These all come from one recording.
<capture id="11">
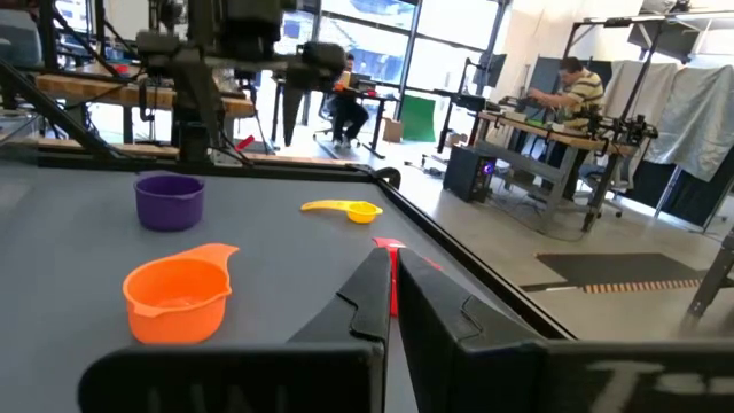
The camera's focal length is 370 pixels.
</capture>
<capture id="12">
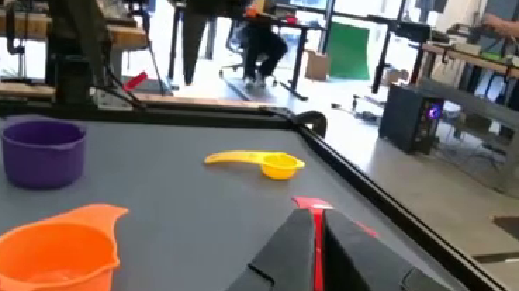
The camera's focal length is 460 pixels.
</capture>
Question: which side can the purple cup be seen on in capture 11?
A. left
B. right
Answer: A

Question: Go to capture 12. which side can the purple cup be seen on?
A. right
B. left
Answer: B

